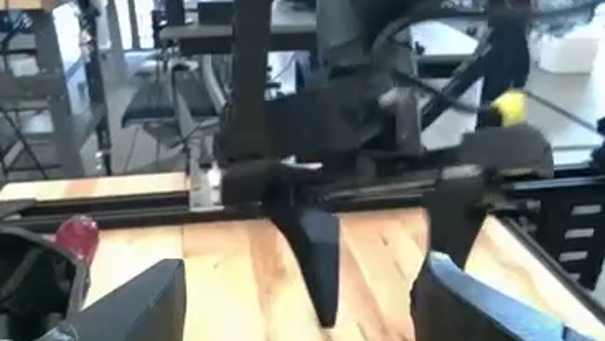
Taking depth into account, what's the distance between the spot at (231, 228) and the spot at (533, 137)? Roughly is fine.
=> About 22 inches apart.
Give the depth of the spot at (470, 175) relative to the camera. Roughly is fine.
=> It's 10 inches away.
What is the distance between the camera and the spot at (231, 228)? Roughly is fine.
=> 30 inches, roughly.
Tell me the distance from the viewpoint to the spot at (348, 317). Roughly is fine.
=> 24 inches from the camera.
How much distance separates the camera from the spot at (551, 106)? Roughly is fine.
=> 130 inches from the camera.
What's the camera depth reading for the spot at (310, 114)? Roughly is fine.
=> Estimated at 11 inches.
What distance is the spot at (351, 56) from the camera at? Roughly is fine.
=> Roughly 12 inches from the viewpoint.
